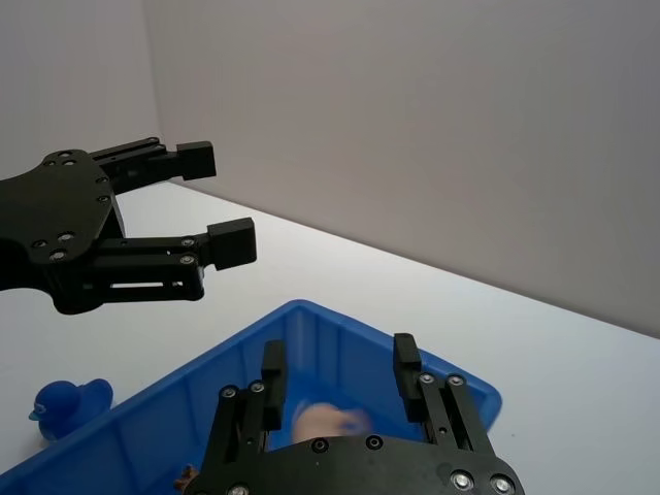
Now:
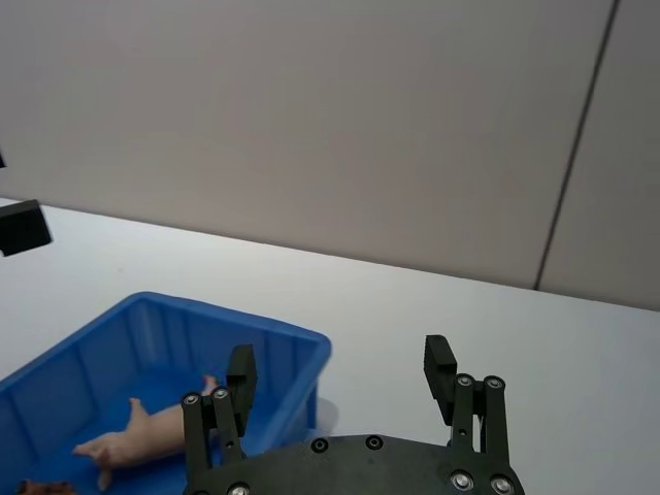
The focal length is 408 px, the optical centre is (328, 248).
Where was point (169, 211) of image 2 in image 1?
[320, 215]
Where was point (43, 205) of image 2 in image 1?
[212, 197]
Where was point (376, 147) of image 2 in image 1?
[559, 169]
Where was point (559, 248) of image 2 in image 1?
out of view
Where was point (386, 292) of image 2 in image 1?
[550, 335]
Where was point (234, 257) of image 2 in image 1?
[380, 269]
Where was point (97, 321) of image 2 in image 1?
[259, 323]
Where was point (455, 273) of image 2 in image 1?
[642, 326]
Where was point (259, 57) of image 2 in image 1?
[434, 66]
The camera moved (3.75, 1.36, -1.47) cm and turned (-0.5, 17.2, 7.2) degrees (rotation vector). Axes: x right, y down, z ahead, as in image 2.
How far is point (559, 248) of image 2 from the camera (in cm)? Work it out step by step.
Match in image 1: out of view, so can't triangulate
Depth ≈ 47.7 cm
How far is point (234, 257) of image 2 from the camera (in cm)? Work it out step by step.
Match in image 1: (380, 269)
Lens distortion: small
Corrected for the turn = (380, 269) rotated by (0.5, -17.2, -7.2) degrees = (259, 267)
Parallax in x = 259 − 234 = 25 px
Pixels from centre = 259 − 328 = -69 px
Depth = (focal length × move right − pixels from centre × move ahead) / parallax = (408 × 3.75 − (-69) × (-1.47)) / 25 = (1530 − 101.43) / 25 = 1428.57 / 25 = 57.1 cm
